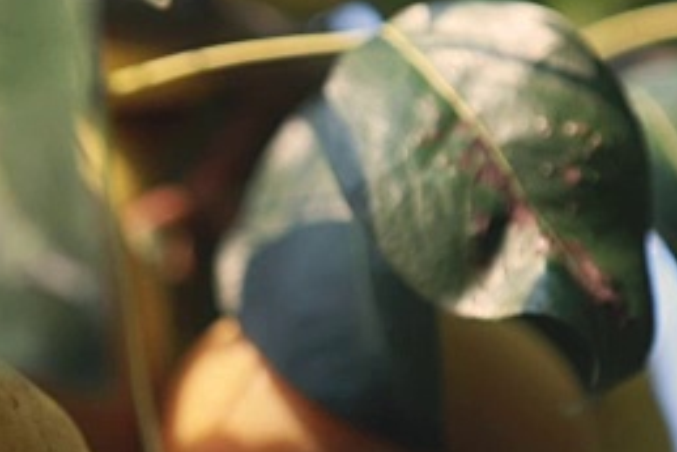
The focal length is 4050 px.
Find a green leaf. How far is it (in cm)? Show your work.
Location: (500, 173)
Edges: (385, 27), (646, 356)
Size in pixels = √((646 - 385)² + (356 - 27)²) = 420 px
Physical size ≈ 6.0 cm
Depth = focal length × physical size / size in pixels = 4050 × 6.0 / 420 = 57.9 cm
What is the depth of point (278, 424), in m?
0.636
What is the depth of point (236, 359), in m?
0.644
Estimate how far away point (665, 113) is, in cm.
65.1
